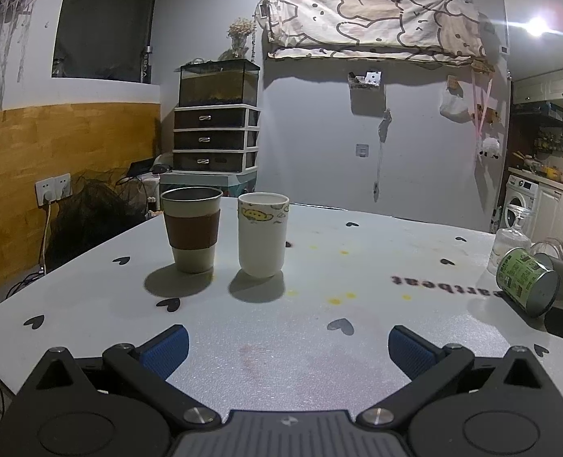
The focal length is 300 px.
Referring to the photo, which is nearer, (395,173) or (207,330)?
(207,330)

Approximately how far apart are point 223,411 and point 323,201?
1.18 metres

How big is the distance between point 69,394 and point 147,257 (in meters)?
0.39

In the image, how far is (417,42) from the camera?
3.153ft

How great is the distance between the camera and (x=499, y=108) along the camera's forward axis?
0.96 meters

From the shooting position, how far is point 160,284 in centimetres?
34.4

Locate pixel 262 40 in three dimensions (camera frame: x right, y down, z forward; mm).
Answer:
(-86, -835, 1145)

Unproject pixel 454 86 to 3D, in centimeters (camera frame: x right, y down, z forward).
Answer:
(70.0, -60.5, 100.2)

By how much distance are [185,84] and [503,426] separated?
1.35m

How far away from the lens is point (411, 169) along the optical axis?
117.0 cm

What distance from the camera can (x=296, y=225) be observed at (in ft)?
1.91

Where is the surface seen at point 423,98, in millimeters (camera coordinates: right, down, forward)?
(575, -550, 1064)

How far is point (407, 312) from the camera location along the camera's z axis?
30.9cm

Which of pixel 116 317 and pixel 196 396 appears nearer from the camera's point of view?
pixel 196 396

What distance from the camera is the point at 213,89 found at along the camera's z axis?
3.650 ft

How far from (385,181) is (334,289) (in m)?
0.98

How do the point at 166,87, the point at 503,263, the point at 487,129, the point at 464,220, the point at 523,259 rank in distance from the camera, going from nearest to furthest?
the point at 523,259
the point at 503,263
the point at 487,129
the point at 464,220
the point at 166,87

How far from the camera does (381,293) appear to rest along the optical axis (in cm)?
35.0

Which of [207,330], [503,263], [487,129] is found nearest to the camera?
[207,330]

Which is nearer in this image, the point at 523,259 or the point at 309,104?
the point at 523,259

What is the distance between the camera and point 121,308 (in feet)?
0.94

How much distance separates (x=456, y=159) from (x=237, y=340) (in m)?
1.21

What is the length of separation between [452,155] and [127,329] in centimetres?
127.4
